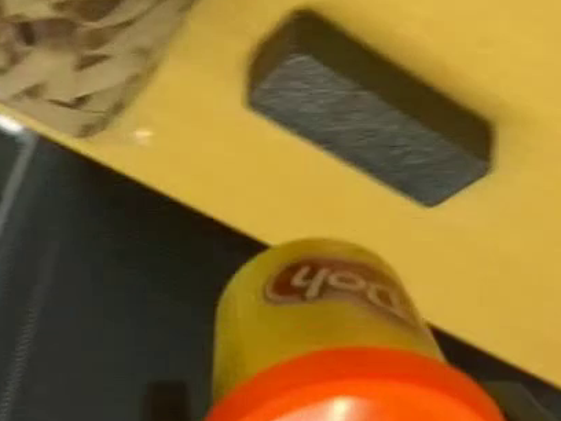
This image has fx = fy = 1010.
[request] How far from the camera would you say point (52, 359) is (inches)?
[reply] 24.5
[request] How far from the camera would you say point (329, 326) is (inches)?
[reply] 6.2
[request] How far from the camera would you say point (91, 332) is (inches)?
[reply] 25.3
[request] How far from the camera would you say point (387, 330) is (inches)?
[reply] 6.3
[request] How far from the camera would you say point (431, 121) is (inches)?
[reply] 20.5
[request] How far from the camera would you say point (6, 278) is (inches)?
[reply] 24.3
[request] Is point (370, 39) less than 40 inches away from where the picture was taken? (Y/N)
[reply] Y
